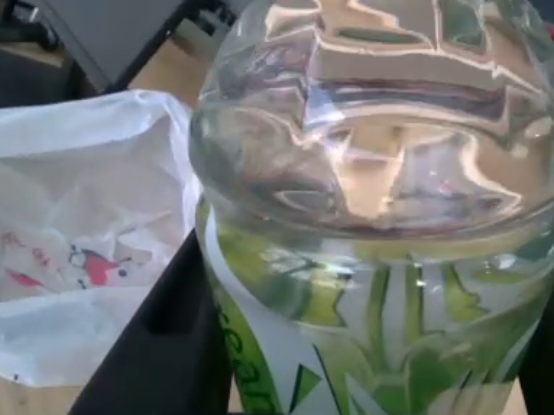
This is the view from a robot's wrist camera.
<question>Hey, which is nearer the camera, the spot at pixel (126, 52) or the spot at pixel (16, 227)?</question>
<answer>the spot at pixel (16, 227)</answer>
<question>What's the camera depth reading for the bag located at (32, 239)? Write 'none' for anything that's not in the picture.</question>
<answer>407 mm</answer>
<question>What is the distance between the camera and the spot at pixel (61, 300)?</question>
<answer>292 mm</answer>
